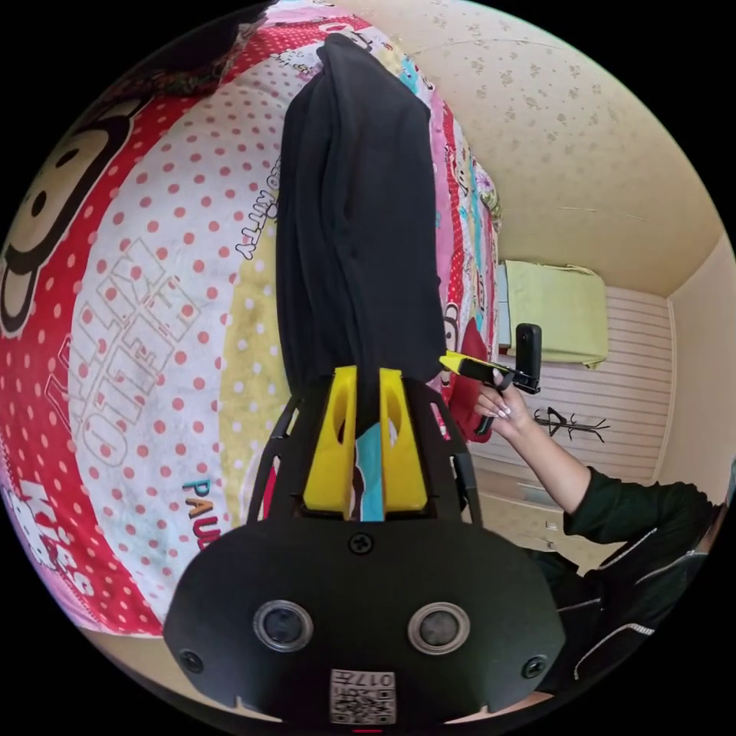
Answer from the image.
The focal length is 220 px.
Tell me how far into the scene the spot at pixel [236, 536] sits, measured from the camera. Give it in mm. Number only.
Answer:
44
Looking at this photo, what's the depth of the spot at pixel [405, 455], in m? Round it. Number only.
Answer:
0.08
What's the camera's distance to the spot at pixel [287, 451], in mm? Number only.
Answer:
76
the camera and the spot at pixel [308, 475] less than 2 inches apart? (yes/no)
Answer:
no
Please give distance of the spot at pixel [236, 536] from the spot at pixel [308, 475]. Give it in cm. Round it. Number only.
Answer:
3
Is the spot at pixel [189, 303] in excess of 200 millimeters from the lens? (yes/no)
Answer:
no
